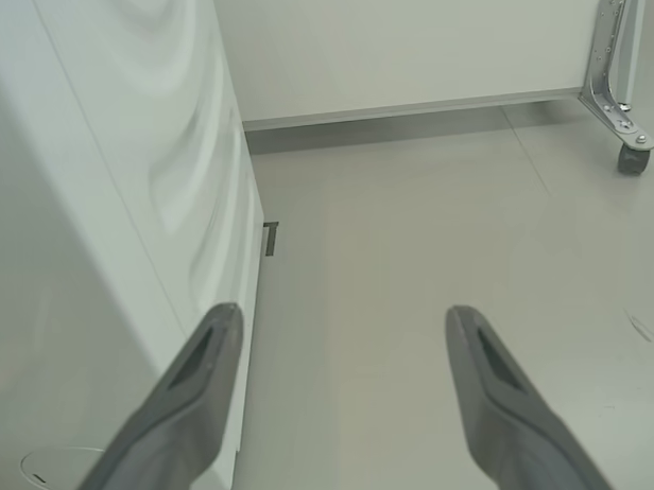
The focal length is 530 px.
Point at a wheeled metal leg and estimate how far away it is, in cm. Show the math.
Pixel: (637, 143)
Endpoints: (595, 19), (629, 174)
Size in the image = √((629 - 595)² + (174 - 19)²) = 159 px
Real size ≈ 25.0 cm
Distance = focal length × real size / size in the image = 530 × 25.0 / 159 = 83.3 cm
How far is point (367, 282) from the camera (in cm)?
68.4
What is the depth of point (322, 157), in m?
0.93
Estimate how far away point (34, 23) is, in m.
0.23
